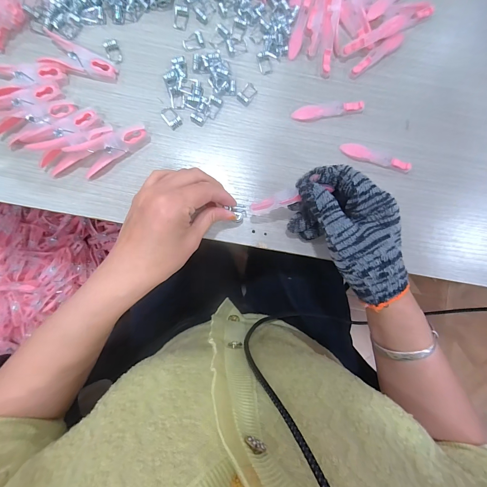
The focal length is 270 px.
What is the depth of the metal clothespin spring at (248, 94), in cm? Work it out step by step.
Endpoints: (254, 85), (238, 101)
Actual span ~ 2.4 cm
Span in the image = sqrt((254 - 238)**2 + (101 - 85)**2) = 23 px
Depth = focal length * actual span / span in the image = 270 * 2.4 / 23 = 28.2 cm
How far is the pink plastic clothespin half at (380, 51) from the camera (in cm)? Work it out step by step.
Endpoints: (351, 74), (404, 34)
Actual span ~ 7.3 cm
Span in the image = sqrt((404 - 351)**2 + (74 - 34)**2) = 66 px
Depth = focal length * actual span / span in the image = 270 * 7.3 / 66 = 29.9 cm
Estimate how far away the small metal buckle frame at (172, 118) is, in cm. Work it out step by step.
Endpoints: (163, 108), (178, 127)
Actual span ~ 2.6 cm
Span in the image = sqrt((178 - 163)**2 + (127 - 108)**2) = 24 px
Depth = focal length * actual span / span in the image = 270 * 2.6 / 24 = 29.2 cm
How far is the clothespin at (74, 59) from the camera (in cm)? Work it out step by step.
Endpoints: (46, 35), (118, 71)
Actual span ~ 8.6 cm
Span in the image = sqrt((118 - 46)**2 + (71 - 35)**2) = 80 px
Depth = focal length * actual span / span in the image = 270 * 8.6 / 80 = 29.0 cm
